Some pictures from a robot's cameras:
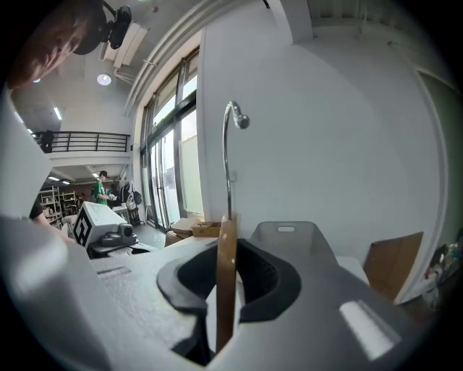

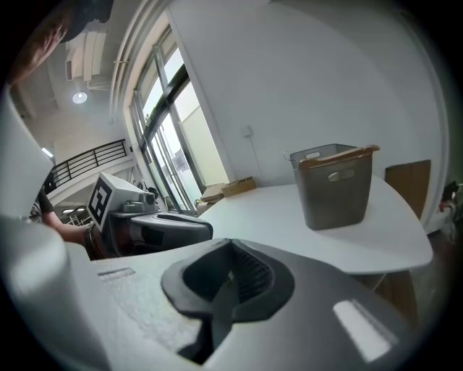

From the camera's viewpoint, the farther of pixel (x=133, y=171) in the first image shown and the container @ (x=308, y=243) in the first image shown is pixel (x=133, y=171) in the first image shown.
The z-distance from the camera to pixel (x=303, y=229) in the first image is 43.8 cm.
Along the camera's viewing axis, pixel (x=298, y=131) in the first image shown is 62.0 cm out.
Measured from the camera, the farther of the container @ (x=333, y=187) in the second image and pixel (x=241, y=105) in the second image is pixel (x=241, y=105) in the second image.
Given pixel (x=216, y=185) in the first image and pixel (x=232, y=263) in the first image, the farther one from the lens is pixel (x=216, y=185) in the first image.
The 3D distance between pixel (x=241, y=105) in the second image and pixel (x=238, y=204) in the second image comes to 83.9 cm.
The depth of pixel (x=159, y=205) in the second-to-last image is 242.1 cm.
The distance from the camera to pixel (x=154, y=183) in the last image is 352.5 cm.
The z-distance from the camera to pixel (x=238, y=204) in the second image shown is 78.7 cm.
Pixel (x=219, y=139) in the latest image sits 107.6 cm from the camera.
